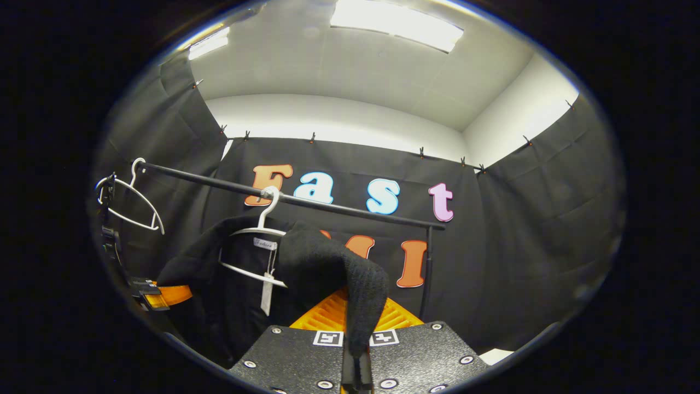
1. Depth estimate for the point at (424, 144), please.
Depth: 2230 mm.
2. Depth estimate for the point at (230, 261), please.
Depth: 282 mm.
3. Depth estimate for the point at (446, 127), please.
Depth: 2530 mm.
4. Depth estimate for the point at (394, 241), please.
Depth: 942 mm.
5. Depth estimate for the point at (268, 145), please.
Depth: 1175 mm.
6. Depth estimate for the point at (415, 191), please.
Depth: 1081 mm.
